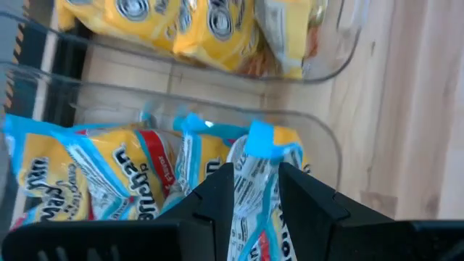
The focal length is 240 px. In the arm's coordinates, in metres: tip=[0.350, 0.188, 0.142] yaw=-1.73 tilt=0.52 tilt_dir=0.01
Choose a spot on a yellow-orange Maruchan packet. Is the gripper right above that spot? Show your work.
Yellow-orange Maruchan packet: at (218, 31)
Going straight down, the gripper lands at: (255, 173)
Error right in the image ≈ -0.024 m
Error up in the image ≈ 0.095 m
Image right, in the arm's axes = (cos(yaw), sin(yaw)) = (cos(-1.73), sin(-1.73)) = (-0.159, -0.987)
Image up, in the arm's axes = (-sin(yaw), cos(yaw)) = (0.987, -0.159)
Move = error right × image right + error up × image up = -0.024 × (-0.159, -0.987) + 0.095 × (0.987, -0.159) = (0.098, 0.009) m
Target = tip + move = (0.350, 0.188) + (0.098, 0.009) = (0.448, 0.197) m
Distance to move = √(0.098² + 0.009²) = 0.098 m
Lined up (within 0.02 m)? 0.098 ≥ 0.02, so no
